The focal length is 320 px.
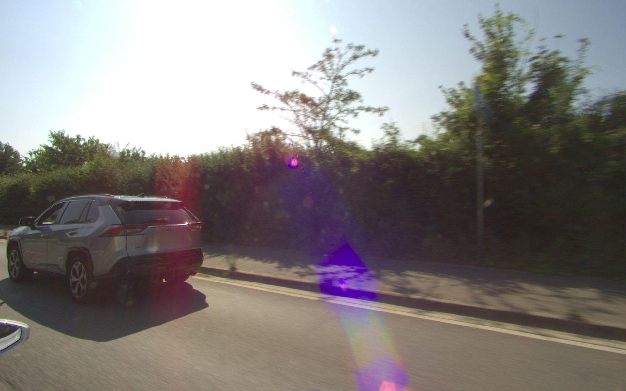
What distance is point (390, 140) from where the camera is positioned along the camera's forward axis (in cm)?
834

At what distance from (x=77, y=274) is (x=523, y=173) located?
8169mm

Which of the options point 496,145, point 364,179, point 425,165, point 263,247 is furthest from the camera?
point 263,247

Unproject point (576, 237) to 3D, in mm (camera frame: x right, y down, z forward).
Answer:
(5115, 679, 6214)

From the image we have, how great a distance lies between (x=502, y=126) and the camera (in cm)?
764

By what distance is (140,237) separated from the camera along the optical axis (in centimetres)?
433

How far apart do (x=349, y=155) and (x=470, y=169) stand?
3189 millimetres

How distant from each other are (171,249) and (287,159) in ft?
18.7

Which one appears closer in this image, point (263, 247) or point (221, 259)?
point (221, 259)

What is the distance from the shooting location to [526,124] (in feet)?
25.8

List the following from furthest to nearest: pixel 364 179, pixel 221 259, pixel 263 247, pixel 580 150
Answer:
pixel 263 247 → pixel 364 179 → pixel 580 150 → pixel 221 259

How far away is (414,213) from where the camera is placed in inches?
303

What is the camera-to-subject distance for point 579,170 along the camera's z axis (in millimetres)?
6029

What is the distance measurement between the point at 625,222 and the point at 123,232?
27.7 feet

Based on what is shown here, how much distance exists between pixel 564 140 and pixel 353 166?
4.54 meters

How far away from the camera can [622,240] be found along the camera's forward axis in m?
5.70

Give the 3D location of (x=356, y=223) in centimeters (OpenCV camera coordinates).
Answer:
(112, 55, 836)

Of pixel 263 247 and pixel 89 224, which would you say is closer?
pixel 89 224

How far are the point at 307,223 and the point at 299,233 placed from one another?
0.40 meters

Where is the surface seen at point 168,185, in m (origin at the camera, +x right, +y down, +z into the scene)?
(-5.93, -0.63, 13.13)

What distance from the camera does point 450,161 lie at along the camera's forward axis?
24.1 ft

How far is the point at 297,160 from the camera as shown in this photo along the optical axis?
9.78 metres
